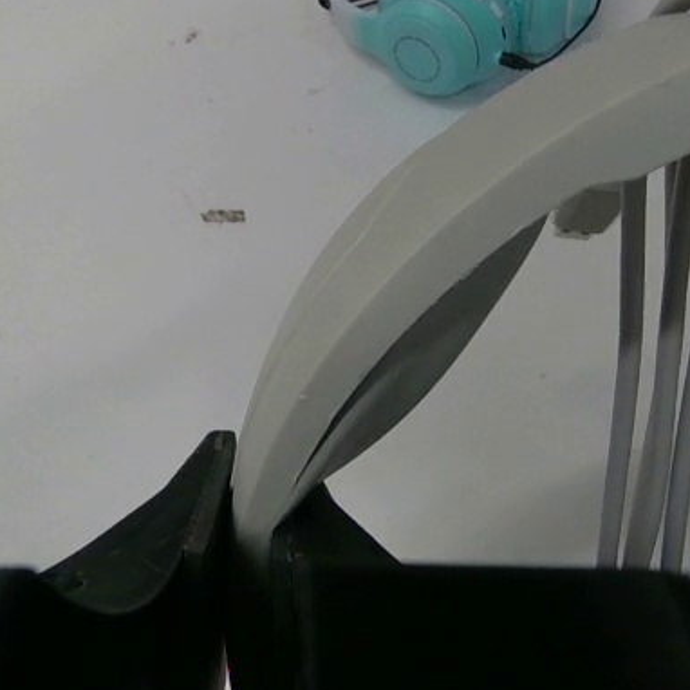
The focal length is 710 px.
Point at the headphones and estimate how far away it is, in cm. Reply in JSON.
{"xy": [456, 20], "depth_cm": 41.4}
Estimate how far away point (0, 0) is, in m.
0.598
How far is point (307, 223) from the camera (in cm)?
46.4
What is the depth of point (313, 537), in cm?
8.9
